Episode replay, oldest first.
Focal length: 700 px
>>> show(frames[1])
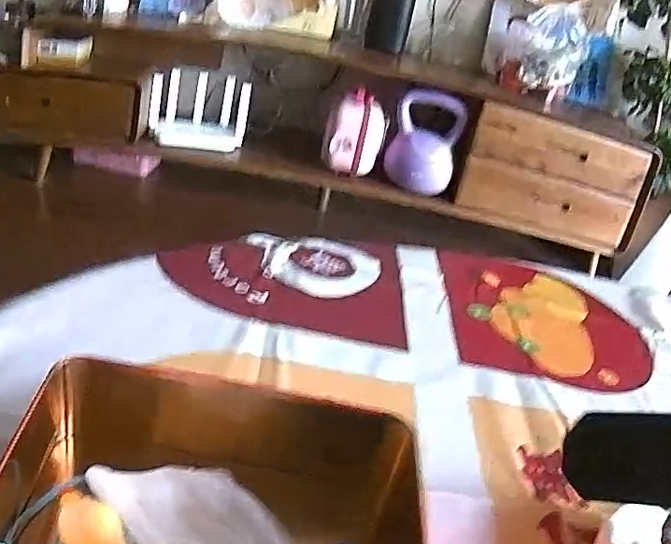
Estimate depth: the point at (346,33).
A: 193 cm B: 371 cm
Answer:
A
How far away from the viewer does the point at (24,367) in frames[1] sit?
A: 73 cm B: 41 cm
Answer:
B
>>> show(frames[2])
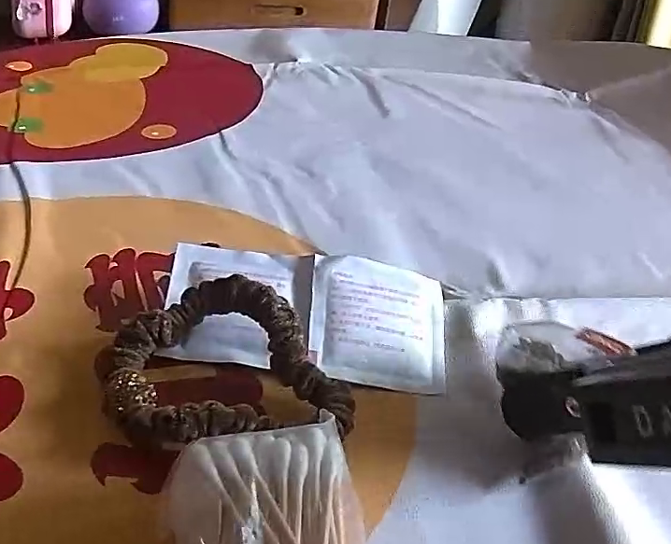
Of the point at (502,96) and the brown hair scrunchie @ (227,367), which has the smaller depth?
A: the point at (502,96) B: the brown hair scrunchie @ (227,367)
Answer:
B
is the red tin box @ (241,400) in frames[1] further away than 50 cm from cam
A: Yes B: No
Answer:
B
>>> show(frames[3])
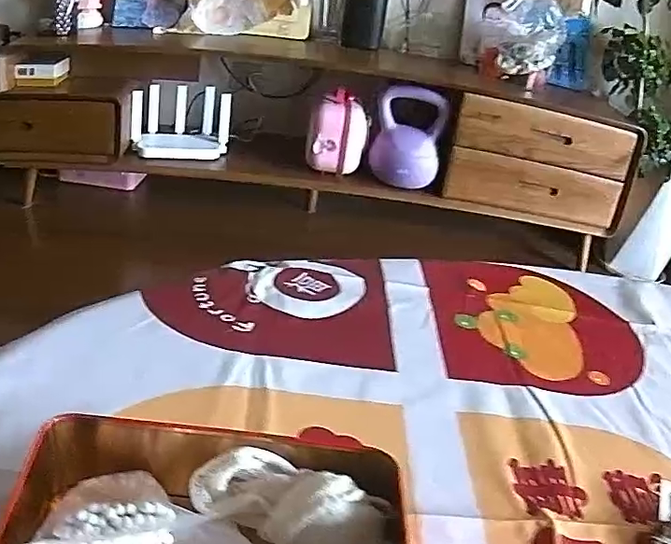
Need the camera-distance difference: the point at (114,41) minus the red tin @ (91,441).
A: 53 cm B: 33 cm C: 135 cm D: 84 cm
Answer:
C
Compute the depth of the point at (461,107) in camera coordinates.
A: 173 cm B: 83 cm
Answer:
A
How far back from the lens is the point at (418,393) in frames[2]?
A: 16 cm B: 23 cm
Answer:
B
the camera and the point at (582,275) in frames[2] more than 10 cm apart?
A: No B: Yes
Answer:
B
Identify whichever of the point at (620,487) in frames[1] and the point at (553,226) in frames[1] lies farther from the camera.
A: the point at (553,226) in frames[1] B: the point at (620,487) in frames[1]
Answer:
A
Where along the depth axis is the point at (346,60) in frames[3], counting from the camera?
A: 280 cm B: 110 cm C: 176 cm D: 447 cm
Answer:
C
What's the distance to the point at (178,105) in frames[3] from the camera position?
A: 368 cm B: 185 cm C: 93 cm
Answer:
B
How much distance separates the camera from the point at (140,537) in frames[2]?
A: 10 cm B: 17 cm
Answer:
B
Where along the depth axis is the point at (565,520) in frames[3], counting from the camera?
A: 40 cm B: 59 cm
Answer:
A
